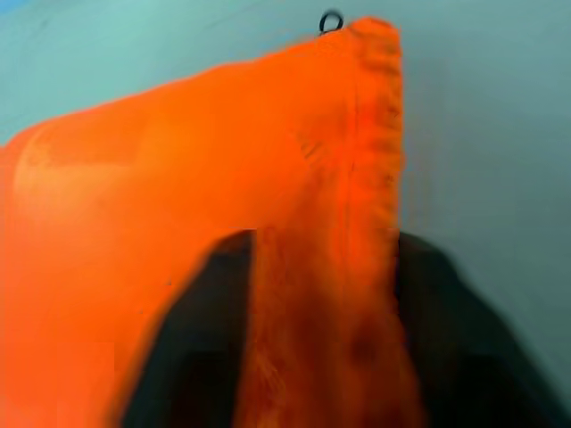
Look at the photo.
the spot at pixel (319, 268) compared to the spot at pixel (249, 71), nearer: The spot at pixel (319, 268).
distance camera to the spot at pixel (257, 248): 9.5 cm.
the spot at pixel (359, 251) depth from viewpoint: 8.3 cm.
